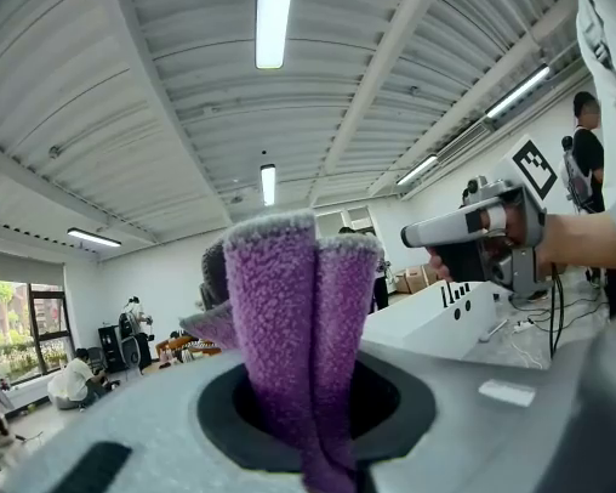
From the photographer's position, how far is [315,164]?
299.8 centimetres

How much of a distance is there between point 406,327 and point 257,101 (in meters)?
2.479

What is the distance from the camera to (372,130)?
2402 mm

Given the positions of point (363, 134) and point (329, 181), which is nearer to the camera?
point (363, 134)

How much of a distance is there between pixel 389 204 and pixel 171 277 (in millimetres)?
5864

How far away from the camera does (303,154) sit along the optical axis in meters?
2.647

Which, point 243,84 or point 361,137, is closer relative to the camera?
point 243,84

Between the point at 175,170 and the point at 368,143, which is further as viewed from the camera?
the point at 368,143

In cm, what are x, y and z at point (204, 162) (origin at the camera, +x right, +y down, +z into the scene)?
(-135.5, -110.9, 210.0)

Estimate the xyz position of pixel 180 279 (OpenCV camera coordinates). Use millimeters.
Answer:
(-2889, 754, 3630)

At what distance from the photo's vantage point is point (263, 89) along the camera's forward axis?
139.8 centimetres

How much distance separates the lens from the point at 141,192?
6.870 ft

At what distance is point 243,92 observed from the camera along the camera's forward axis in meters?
1.367

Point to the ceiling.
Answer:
(192, 73)

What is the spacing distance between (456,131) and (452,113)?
86.8cm

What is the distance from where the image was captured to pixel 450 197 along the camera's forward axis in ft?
12.649

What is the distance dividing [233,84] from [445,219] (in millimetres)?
1950

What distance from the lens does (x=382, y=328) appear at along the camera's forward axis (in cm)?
147.3
